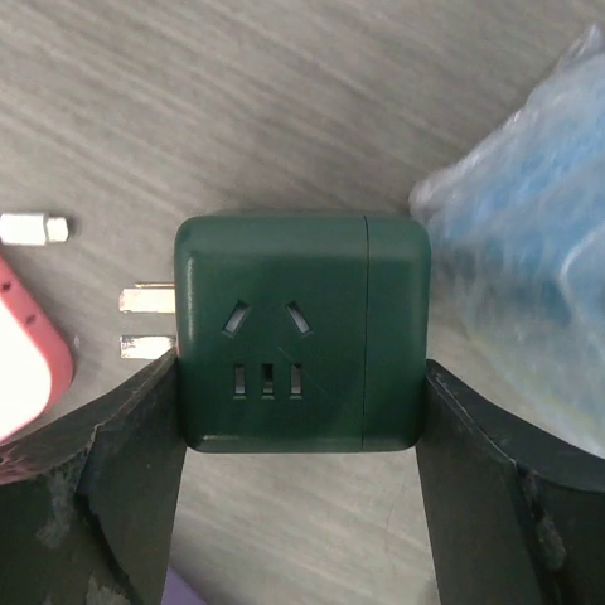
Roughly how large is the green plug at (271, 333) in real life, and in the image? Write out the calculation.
Actual size ≈ 5.5 cm
Edges: (178, 333), (425, 333)
Size in pixels = 425 - 178 = 247 px
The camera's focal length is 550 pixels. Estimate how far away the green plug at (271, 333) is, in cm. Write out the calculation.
Distance from the camera = focal length · actual size / size in pixels = 550 · 5.5 / 247 = 12.2 cm
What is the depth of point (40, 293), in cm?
17.9
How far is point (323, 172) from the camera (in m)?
0.174
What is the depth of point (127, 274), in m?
0.178
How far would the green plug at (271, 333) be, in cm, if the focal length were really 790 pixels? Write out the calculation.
Distance from the camera = focal length · actual size / size in pixels = 790 · 5.5 / 247 = 17.6 cm
